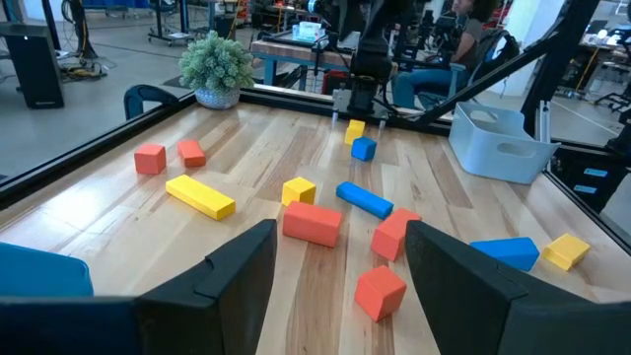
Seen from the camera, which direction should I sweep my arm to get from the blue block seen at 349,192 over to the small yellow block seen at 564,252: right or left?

right

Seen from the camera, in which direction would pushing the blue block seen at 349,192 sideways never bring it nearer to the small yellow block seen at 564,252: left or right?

left

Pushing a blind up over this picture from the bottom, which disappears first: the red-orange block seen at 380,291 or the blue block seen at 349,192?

the red-orange block

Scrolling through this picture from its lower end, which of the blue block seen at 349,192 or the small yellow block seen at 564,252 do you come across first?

the small yellow block

